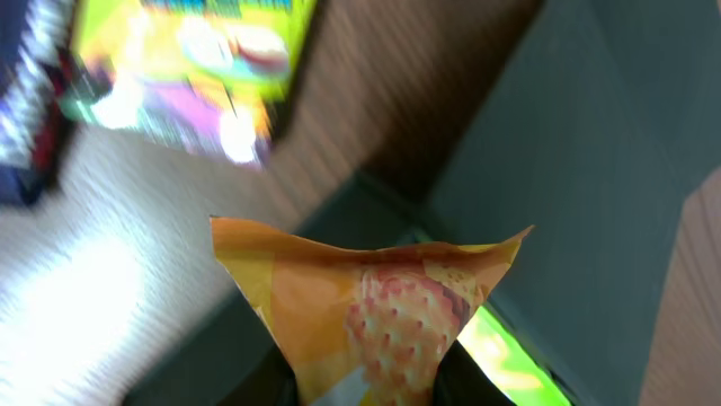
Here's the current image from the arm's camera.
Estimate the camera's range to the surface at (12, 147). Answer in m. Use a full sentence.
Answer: The distance between the lens and the surface at (12, 147) is 0.137 m.
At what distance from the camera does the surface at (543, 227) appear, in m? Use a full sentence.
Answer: Measured from the camera, the surface at (543, 227) is 0.168 m away.
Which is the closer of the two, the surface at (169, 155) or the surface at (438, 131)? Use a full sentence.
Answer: Comparing the surface at (169, 155) and the surface at (438, 131), the smaller distance from the camera belongs to the surface at (169, 155).
